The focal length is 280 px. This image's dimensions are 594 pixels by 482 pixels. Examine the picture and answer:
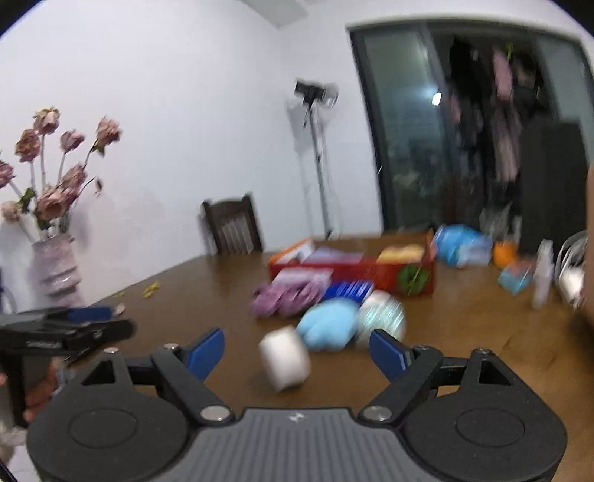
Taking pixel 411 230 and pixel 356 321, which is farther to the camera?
pixel 411 230

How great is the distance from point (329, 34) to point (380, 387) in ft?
8.26

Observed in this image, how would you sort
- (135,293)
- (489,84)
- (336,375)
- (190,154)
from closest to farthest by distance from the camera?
(336,375) → (135,293) → (190,154) → (489,84)

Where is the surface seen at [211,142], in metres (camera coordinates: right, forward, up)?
(-0.425, 1.216, 0.620)

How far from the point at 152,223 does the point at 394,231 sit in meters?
1.77

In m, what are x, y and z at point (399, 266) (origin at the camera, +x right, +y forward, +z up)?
(0.172, 0.448, 0.004)

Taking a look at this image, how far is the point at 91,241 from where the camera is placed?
2.300ft

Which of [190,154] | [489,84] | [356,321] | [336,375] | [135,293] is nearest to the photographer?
[336,375]

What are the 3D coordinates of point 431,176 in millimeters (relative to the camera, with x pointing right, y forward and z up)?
(1057, 1916, 731)

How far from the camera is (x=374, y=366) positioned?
298 mm

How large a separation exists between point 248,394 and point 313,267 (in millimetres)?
287

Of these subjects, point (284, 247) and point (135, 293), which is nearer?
point (135, 293)

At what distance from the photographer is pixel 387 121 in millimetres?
1874

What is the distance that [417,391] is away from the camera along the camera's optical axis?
0.06 metres

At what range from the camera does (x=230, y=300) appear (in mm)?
581

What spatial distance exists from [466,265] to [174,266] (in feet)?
3.33

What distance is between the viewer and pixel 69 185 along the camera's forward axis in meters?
0.47

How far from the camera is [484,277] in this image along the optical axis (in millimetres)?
467

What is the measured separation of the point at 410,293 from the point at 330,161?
70.53 inches

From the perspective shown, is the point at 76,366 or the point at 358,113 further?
the point at 358,113

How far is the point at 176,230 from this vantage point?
1050mm

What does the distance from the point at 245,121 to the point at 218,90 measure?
0.922ft

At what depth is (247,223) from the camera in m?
1.44
